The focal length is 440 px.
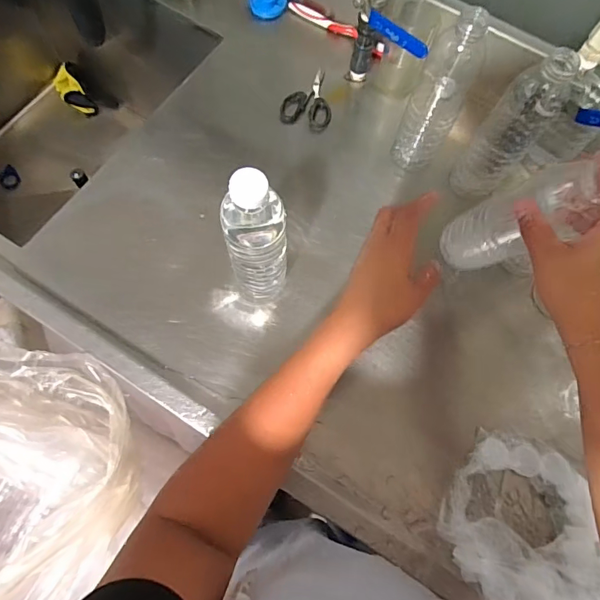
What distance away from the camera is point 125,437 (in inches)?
18.61

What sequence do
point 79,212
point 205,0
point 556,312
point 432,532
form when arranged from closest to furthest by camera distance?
point 556,312, point 432,532, point 79,212, point 205,0

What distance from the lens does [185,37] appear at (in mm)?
724

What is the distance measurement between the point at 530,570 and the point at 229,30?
801 mm

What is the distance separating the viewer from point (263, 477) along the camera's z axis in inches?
13.75

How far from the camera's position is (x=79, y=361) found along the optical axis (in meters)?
0.499

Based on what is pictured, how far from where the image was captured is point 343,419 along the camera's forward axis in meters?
0.494

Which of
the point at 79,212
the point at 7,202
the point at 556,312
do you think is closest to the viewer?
the point at 556,312

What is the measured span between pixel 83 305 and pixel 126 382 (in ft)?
0.347

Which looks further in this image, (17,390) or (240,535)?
(17,390)

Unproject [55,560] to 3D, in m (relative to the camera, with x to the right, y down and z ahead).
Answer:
(-0.243, 0.259, 0.435)

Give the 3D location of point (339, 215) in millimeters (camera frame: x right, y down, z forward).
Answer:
(51, -110, 566)

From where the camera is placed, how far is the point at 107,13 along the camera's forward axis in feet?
2.636

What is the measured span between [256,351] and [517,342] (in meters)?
0.327

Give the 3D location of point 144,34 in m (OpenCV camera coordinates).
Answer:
(-0.277, -0.473, 0.777)

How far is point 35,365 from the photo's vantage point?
19.00 inches

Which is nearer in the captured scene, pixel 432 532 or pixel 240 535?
pixel 240 535

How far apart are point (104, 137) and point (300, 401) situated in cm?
96.7

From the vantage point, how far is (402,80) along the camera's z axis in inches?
24.85

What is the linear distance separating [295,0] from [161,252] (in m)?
0.461

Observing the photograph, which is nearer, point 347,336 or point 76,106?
point 347,336

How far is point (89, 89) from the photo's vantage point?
3.348ft

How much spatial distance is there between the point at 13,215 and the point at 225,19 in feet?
2.099
